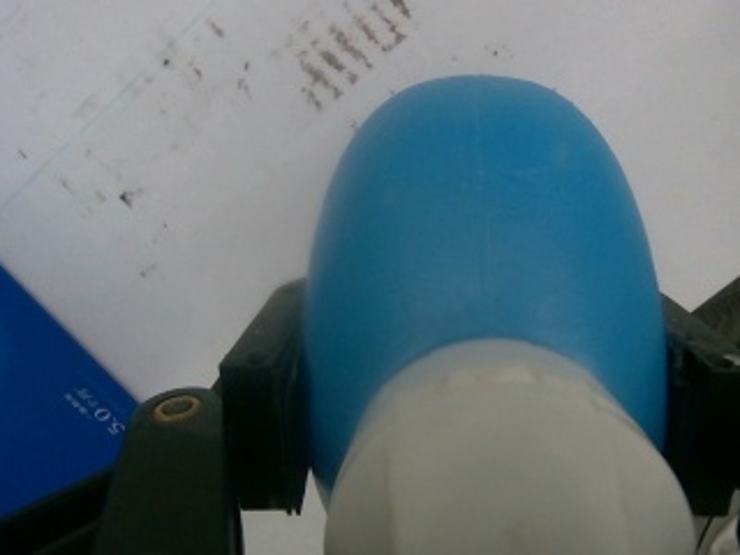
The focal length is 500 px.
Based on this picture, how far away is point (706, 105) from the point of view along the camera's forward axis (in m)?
0.26

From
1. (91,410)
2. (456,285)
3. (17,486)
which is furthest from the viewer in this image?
(91,410)

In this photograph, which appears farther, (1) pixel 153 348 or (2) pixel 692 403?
(1) pixel 153 348

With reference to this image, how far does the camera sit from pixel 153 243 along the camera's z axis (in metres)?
0.29

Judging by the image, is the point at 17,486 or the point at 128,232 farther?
the point at 128,232

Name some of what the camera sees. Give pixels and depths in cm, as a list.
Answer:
- blue bottle (482, 232): 7.5 cm

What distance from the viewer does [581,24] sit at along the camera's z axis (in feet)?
0.83

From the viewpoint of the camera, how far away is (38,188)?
0.950 ft

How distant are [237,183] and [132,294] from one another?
0.292 feet

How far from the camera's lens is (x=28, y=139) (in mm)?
285

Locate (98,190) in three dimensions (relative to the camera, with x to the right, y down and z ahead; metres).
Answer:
(-0.148, -0.048, 0.288)

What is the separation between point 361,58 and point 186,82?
94 millimetres

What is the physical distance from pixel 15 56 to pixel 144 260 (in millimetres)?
121

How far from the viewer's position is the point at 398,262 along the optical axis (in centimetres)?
7.6

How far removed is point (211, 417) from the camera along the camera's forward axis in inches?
2.75

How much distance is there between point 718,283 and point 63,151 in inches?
14.80

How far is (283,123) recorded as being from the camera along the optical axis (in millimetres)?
274

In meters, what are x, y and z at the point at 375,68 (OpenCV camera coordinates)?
(0.004, -0.111, 0.266)
